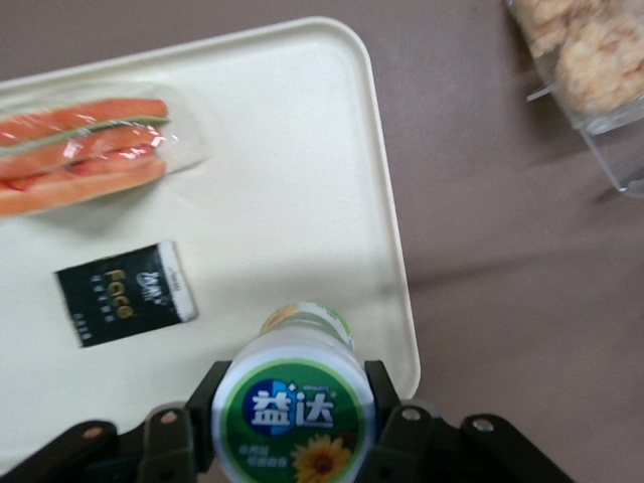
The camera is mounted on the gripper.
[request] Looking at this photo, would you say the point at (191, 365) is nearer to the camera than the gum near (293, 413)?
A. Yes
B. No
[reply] B. No
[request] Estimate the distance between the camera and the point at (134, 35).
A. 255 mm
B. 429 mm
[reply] A. 255 mm
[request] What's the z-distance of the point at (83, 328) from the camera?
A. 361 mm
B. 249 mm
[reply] B. 249 mm
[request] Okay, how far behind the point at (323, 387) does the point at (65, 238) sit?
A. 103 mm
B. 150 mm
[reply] B. 150 mm
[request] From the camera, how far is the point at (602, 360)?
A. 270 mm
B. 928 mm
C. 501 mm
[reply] A. 270 mm
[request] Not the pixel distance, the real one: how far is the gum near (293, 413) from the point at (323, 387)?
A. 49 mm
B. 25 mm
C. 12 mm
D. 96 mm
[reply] C. 12 mm
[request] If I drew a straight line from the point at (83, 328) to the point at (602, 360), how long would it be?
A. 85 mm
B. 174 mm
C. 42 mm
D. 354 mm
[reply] D. 354 mm
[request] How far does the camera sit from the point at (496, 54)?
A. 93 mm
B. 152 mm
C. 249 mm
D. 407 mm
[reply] C. 249 mm
